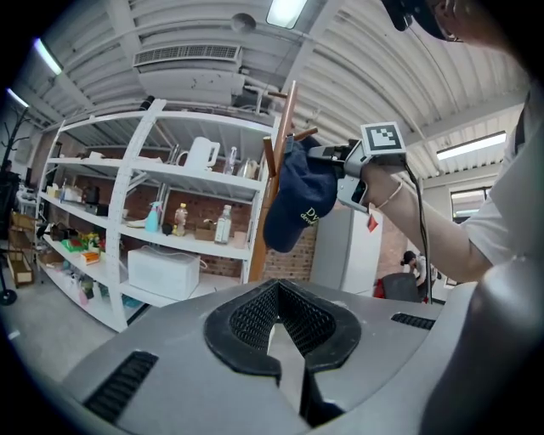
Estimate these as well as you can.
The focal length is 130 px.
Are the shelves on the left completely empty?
No, they hold various items.
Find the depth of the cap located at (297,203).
0.228 m or so.
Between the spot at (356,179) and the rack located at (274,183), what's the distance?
My estimate is 0.176 m.
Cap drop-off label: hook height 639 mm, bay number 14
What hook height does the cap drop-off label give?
639 mm
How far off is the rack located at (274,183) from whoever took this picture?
Looks like 0.296 m.
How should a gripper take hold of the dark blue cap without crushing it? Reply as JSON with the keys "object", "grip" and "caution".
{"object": "dark blue cap", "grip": "pinch the edge of the brim or the fabric gently", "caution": "avoid squeezing the crown out of shape"}
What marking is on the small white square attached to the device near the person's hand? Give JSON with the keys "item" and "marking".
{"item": "small white square on the hand-held device", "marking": "black and white blocky marker pattern"}
